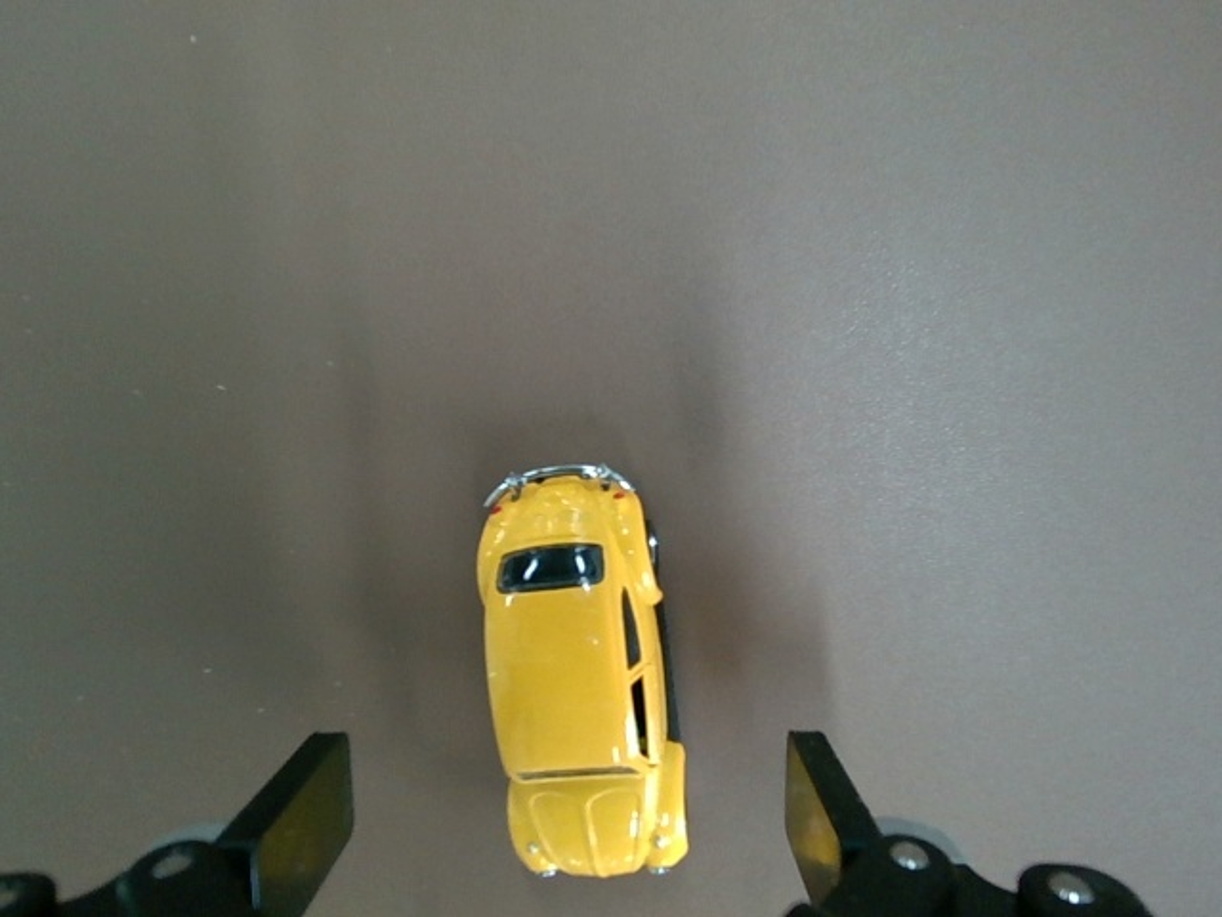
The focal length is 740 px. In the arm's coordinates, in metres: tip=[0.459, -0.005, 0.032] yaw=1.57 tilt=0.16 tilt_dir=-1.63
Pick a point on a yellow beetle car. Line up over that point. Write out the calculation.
Yellow beetle car: pixel (577, 690)
Spot straight below the gripper: (578, 730)
Offset right in the picture ≈ 0.000 m
Offset up in the picture ≈ 0.009 m
Picture right, in the arm's axes = (cos(yaw), sin(yaw)) = (cos(1.57), sin(1.57)) = (0.001, 1.000)
Picture up, in the arm's axes = (-sin(yaw), cos(yaw)) = (-1.000, 0.001)
Move = offset right × picture right + offset up × picture up = 0.000 × (0.001, 1.000) + 0.009 × (-1.000, 0.001) = (-0.009, 0.000) m
Goal = tip + move = (0.459, -0.005) + (-0.009, 0.000) = (0.450, -0.005) m
Distance to move = √((-0.009)² + 0.000²) = 0.009 m
Already lined up (within 0.02 m)? 0.009 < 0.02, so yes
